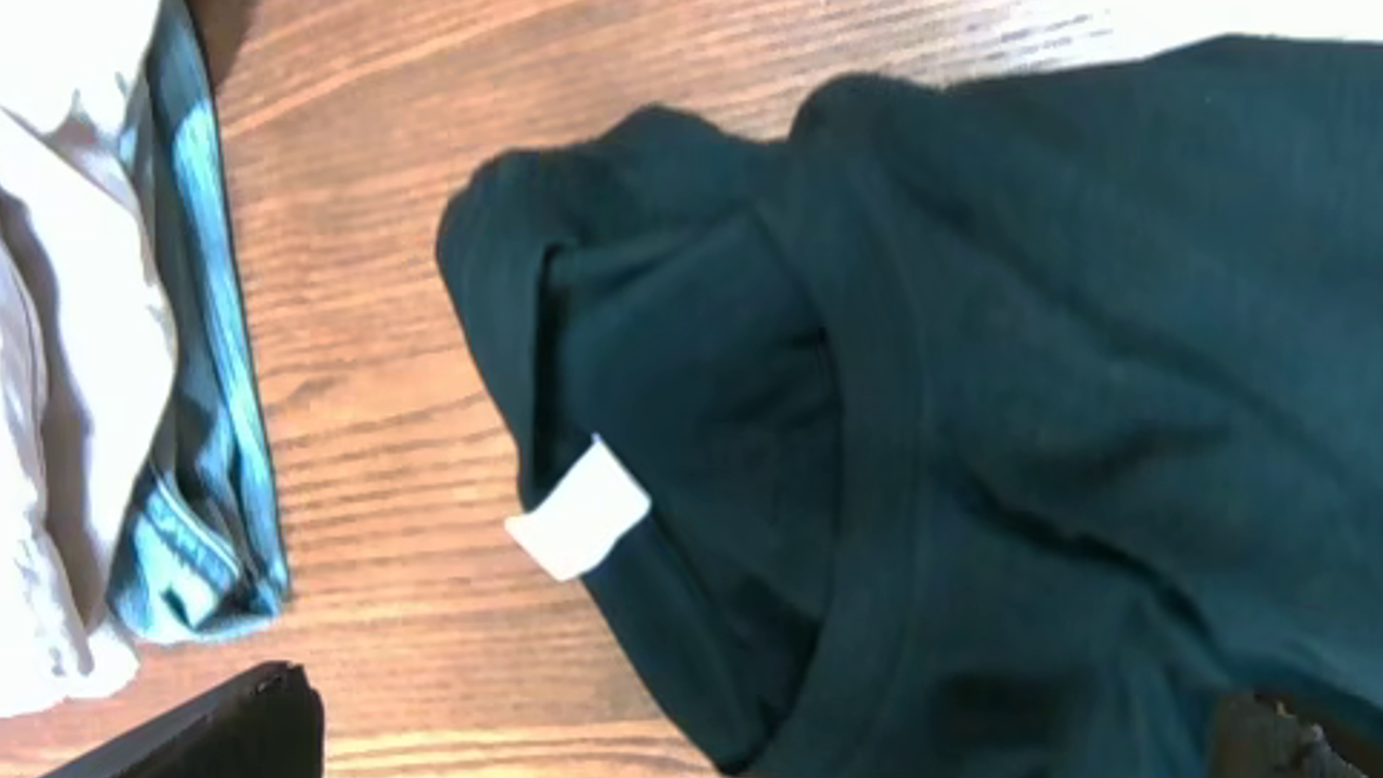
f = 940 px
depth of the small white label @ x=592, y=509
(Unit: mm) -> The depth is 268 millimetres.
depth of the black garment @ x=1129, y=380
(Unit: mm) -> The depth is 233 millimetres.
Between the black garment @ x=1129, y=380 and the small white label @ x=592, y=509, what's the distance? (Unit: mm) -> About 150 millimetres.
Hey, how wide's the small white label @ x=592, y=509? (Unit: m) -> That'd be about 0.023 metres.
